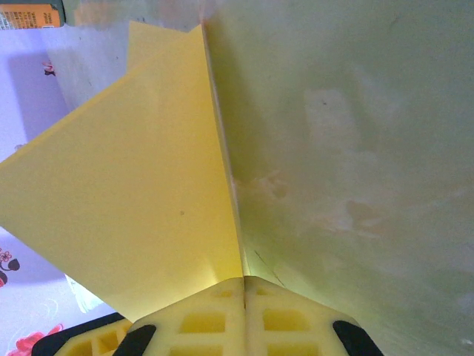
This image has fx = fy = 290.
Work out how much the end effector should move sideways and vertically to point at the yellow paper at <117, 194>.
0.045 metres left, then 0.024 metres up.
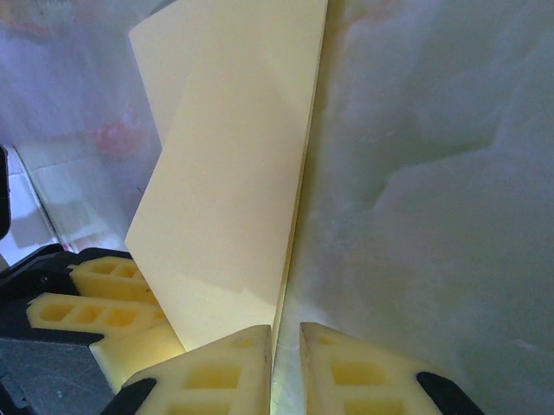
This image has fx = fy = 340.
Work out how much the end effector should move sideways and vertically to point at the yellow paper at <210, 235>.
0.023 metres left, then 0.020 metres up.
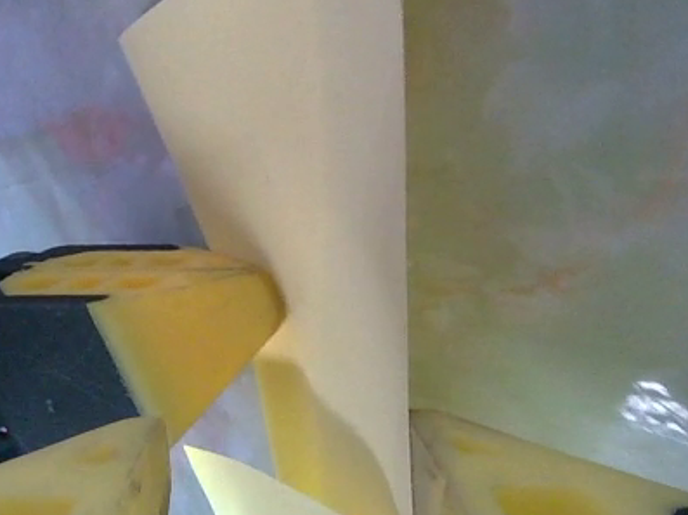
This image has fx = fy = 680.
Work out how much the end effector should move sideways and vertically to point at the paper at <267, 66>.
0.002 metres left, then 0.036 metres up.
